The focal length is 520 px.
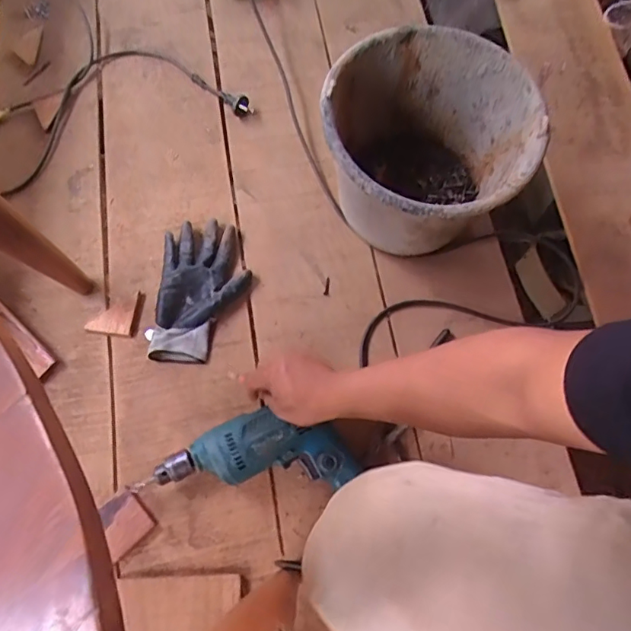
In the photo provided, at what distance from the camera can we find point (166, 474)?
0.630m

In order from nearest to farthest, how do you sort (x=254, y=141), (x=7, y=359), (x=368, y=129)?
(x=7, y=359), (x=368, y=129), (x=254, y=141)

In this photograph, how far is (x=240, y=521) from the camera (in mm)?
653

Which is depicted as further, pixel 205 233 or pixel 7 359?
pixel 205 233

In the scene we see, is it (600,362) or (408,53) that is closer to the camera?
(600,362)

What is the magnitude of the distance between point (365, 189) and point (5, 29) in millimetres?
774

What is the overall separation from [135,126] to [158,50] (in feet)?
0.540

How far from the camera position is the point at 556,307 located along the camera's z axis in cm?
155.8

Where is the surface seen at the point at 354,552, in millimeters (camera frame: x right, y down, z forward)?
(24, 145, 317)

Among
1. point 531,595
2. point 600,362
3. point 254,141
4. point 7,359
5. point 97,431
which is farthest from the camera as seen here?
point 254,141

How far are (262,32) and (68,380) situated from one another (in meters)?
0.649

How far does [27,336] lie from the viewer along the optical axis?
0.710 meters

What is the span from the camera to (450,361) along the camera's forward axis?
1.464 feet

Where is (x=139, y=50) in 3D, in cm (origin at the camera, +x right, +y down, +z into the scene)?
(-31.1, -46.8, 91.5)

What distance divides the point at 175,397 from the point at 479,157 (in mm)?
555

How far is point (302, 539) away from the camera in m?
0.645

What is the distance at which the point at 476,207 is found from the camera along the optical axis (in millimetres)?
581

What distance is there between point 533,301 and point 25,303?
1.351 metres

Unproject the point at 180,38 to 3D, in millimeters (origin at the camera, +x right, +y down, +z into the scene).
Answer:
(-243, -498, 931)

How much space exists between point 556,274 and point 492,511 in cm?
131.9

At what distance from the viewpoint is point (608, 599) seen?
27.7 cm

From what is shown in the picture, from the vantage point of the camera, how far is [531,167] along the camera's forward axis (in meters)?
0.593

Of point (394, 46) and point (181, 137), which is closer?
point (394, 46)
